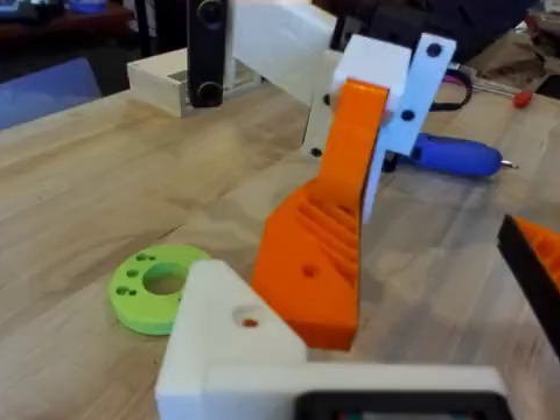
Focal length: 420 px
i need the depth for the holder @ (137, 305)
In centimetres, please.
33.2 cm
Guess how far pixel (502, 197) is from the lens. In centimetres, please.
51.2 cm
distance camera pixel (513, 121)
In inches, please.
27.4 in
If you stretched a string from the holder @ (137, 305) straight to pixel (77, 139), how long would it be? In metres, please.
0.326 m
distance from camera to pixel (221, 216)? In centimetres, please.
45.5 cm
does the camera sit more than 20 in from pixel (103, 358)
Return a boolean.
false
